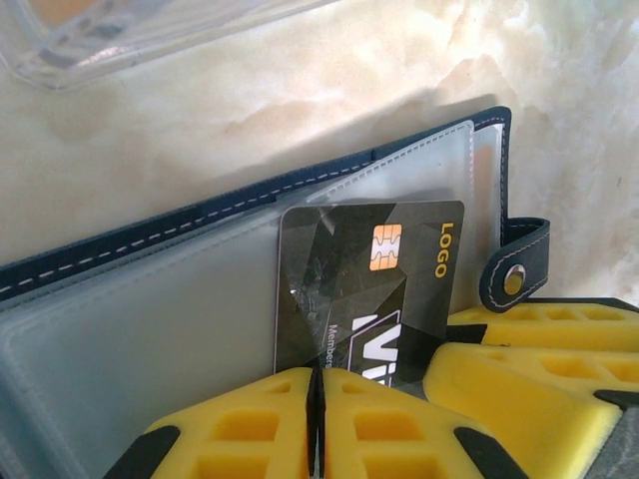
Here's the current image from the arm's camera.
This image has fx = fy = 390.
**Need depth of the black credit card at x=369, y=279 from the camera. Answer in cm.**
9.7

**Which of the open card holder at x=150, y=235 or the surface at x=376, y=173 is the shorter distance from the camera?**
open card holder at x=150, y=235

**Estimate the camera's range to the surface at x=517, y=165. Answer in cm.**
14.1

**If I drew a straight line from the surface at x=462, y=147 to the black credit card at x=369, y=279, how long would it be? Answer in cm.**
5.2

**How far off is the surface at x=462, y=147 from whoever took this picture? Answer in cm.**
11.7

